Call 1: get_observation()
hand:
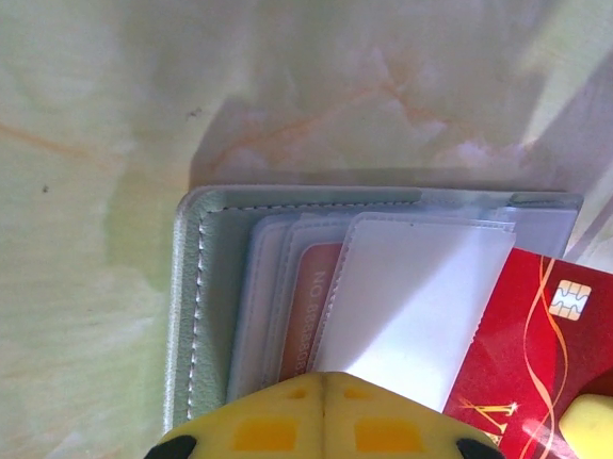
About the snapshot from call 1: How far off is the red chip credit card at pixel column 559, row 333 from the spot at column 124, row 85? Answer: Estimated: 13.0 centimetres.
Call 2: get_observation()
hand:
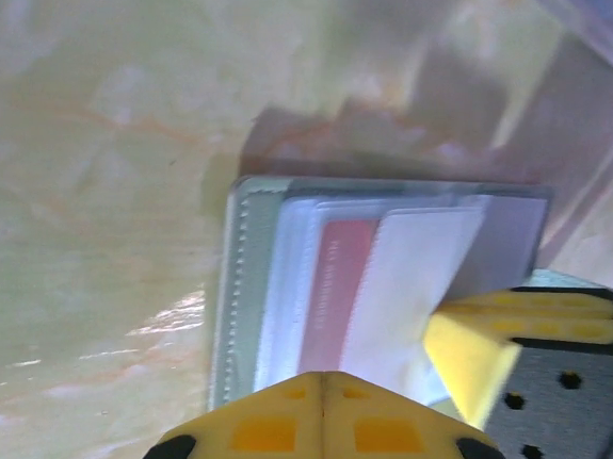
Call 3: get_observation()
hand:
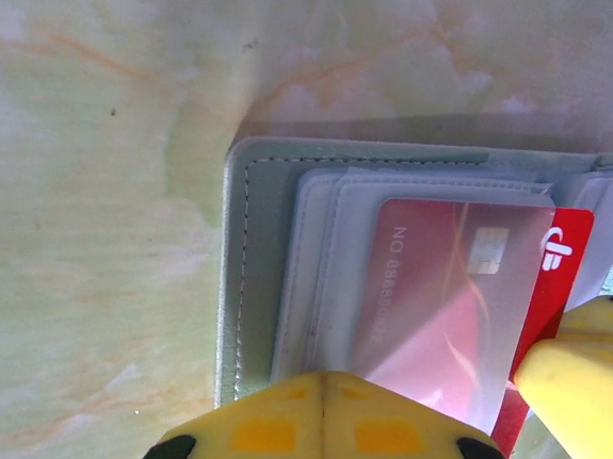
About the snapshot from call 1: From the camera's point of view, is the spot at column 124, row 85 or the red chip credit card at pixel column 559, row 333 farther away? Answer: Farther: the red chip credit card at pixel column 559, row 333
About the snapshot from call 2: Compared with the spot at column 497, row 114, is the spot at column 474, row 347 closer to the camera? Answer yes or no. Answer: Yes.
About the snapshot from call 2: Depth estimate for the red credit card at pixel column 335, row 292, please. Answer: Approximately 12.4 centimetres.
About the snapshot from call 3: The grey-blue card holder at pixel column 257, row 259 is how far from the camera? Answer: 7.6 centimetres from the camera.
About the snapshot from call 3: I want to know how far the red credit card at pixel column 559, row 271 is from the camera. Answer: Somewhere near 9.6 centimetres.
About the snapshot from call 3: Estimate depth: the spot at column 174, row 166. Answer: The camera is 6.4 centimetres from the spot at column 174, row 166.
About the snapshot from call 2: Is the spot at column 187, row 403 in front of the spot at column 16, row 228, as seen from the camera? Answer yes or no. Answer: No.
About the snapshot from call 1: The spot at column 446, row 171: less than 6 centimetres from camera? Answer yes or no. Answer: No.
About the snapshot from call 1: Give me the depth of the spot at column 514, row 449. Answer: Approximately 13.0 centimetres.
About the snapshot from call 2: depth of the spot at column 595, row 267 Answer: 26.6 centimetres.
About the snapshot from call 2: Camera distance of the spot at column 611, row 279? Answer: About 29.2 centimetres from the camera.
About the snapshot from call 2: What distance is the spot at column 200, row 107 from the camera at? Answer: 9.3 centimetres, roughly.
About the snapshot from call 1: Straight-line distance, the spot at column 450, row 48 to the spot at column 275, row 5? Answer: It comes to 4.5 centimetres.
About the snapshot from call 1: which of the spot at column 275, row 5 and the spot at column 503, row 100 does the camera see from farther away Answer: It's the spot at column 503, row 100.
